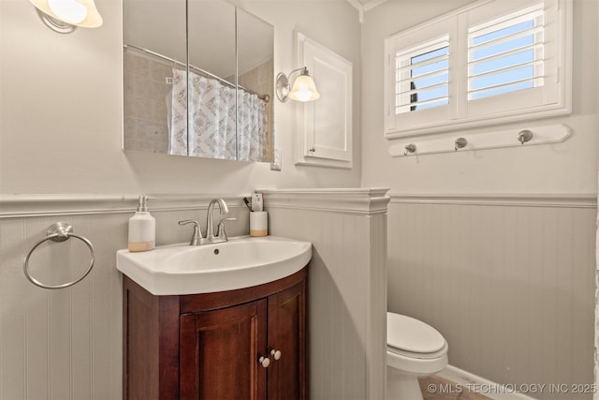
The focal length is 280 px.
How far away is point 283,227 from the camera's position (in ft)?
4.43

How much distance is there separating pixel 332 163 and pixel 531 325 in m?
1.41

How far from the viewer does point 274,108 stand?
158cm

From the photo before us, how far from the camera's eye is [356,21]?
84.1 inches

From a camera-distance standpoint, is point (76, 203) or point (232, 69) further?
point (232, 69)

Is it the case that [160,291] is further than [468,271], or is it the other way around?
[468,271]

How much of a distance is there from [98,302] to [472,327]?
6.15ft

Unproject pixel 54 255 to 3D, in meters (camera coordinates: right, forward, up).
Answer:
(-0.82, 0.94, -0.18)

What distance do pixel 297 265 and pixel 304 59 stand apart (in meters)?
1.31

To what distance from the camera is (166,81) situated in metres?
1.15

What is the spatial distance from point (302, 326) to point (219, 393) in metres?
0.39

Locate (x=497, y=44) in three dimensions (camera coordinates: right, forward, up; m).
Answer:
(1.08, 1.54, 0.84)

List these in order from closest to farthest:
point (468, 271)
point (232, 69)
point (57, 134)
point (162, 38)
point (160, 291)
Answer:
1. point (160, 291)
2. point (57, 134)
3. point (162, 38)
4. point (232, 69)
5. point (468, 271)

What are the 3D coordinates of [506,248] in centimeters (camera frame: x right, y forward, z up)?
(112, 152, -26)

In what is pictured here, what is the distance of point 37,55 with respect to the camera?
90cm

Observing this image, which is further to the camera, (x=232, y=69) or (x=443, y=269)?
(x=443, y=269)

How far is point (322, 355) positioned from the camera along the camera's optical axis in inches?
46.2

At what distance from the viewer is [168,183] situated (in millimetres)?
1190

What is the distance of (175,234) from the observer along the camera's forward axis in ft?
3.94

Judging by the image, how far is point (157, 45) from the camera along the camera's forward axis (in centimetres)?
114

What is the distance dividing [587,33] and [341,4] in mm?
1397

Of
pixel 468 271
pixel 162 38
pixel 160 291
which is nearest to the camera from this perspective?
pixel 160 291

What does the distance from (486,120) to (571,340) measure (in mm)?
1165
